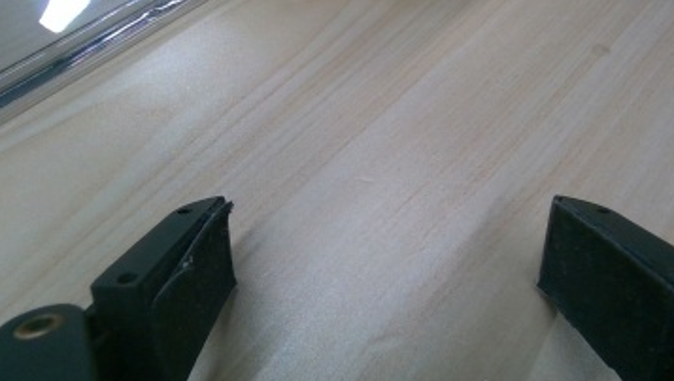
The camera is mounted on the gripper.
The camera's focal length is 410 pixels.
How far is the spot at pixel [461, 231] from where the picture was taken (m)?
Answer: 0.110
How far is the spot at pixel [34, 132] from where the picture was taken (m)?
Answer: 0.128
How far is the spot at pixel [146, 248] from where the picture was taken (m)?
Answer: 0.069
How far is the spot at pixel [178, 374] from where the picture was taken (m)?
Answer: 0.067
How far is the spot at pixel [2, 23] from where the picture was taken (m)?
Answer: 0.151
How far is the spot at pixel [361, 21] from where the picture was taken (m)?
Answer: 0.150
